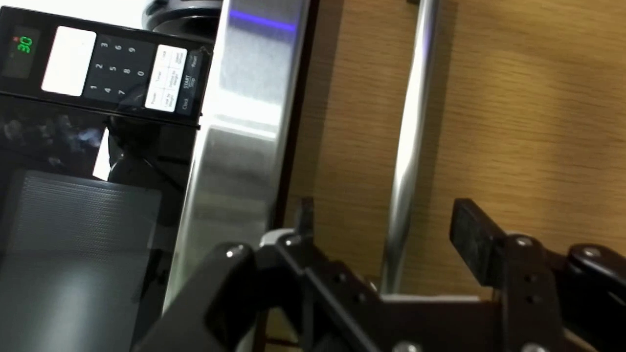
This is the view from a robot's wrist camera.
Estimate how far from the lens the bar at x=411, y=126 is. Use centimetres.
16.5 cm.
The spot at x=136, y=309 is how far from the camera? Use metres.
0.331 m.
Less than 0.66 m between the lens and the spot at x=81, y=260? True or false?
True.
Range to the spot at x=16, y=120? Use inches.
13.5 in.
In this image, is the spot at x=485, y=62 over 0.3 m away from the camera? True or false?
False.
